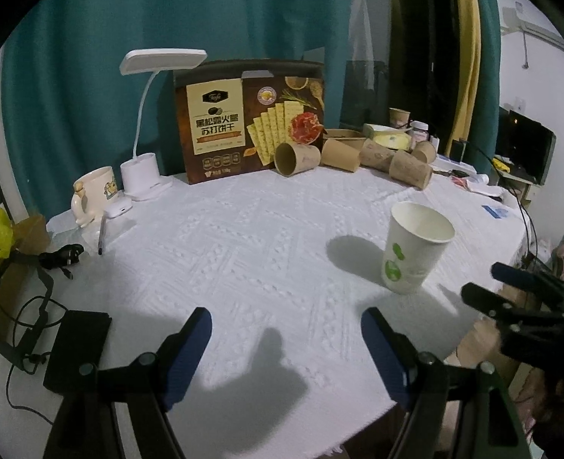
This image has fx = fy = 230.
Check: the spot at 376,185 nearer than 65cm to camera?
Yes
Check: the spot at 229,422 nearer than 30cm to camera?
Yes
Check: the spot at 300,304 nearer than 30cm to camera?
Yes
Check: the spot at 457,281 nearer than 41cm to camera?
Yes
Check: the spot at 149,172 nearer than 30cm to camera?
No
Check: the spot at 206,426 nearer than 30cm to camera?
Yes
